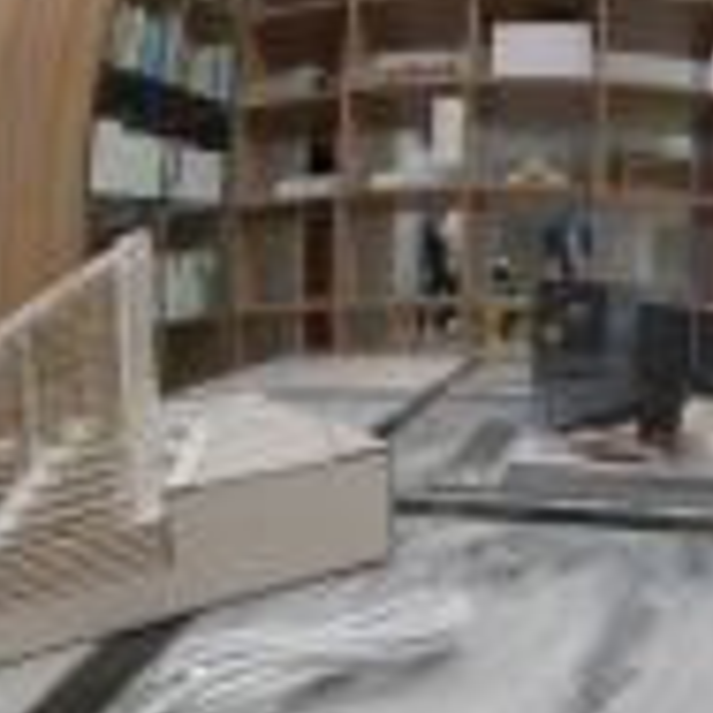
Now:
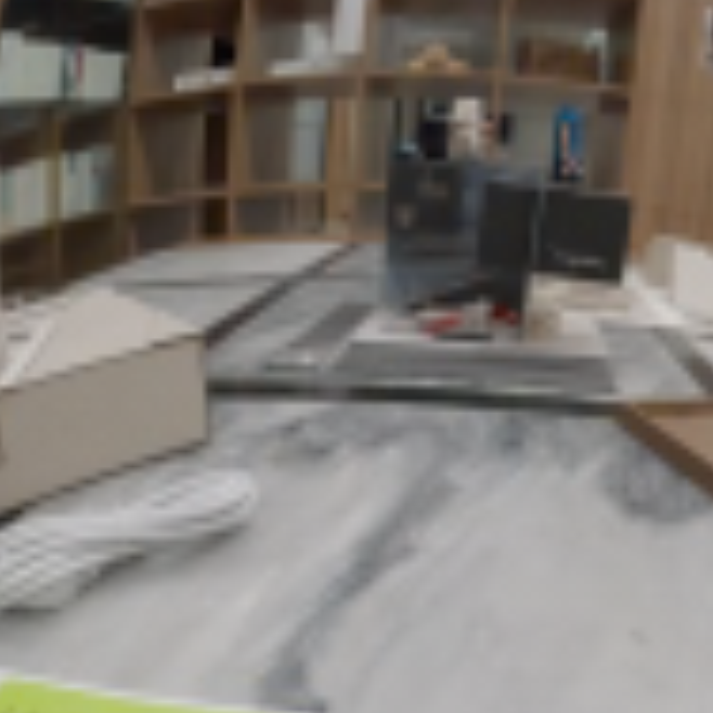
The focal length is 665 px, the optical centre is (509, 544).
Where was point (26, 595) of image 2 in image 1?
[229, 709]
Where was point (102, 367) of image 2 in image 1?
[288, 476]
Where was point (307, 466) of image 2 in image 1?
[503, 588]
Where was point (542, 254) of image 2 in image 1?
[699, 375]
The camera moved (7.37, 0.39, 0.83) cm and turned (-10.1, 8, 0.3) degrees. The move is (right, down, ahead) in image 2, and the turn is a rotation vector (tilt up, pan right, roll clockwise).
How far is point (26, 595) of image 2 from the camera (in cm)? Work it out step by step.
Same point in image 1: (229, 709)
Lens distortion: too large to triangulate
Estimated depth ~ 27.7 cm
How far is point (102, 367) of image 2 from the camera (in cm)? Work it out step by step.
Same point in image 1: (288, 476)
Lens distortion: too large to triangulate
Estimated depth ~ 38.6 cm
